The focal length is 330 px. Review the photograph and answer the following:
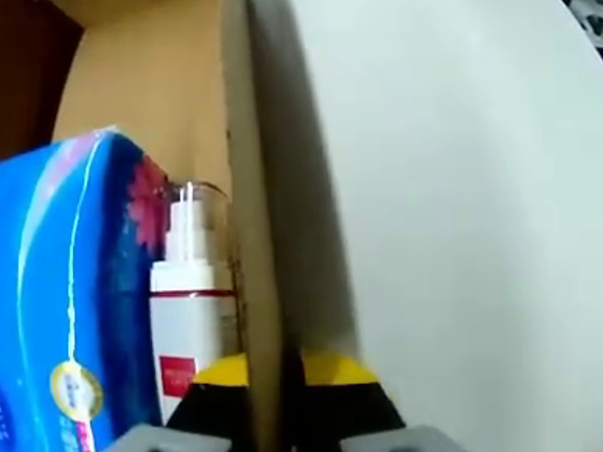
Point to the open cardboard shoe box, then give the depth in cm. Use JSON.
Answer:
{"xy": [146, 33], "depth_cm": 17.4}

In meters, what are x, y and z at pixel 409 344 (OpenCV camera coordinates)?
(0.047, 0.051, 0.130)

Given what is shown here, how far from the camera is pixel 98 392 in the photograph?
0.076m

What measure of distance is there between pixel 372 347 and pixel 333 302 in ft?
0.085

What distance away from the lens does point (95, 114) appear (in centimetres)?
16.1

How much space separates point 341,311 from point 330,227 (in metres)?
0.036

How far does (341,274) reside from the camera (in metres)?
0.137

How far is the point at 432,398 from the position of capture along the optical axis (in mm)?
124

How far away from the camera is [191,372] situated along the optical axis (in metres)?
0.099

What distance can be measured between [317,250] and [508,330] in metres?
0.102

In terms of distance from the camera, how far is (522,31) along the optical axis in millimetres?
171

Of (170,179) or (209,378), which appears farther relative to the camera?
(170,179)

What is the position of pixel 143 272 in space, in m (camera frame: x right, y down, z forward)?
(-0.056, 0.017, 0.108)

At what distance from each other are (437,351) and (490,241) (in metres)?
0.057

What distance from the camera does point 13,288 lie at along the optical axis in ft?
0.257

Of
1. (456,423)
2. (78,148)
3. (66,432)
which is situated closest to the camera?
(66,432)

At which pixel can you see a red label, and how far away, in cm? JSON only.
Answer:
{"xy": [177, 375], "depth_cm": 9.9}

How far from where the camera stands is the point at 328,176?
14.7 cm

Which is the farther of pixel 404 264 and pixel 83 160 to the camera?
pixel 404 264

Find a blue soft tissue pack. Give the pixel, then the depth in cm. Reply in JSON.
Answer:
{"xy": [45, 297], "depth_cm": 7.9}

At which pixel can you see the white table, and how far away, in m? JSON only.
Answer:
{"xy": [457, 173], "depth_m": 0.147}
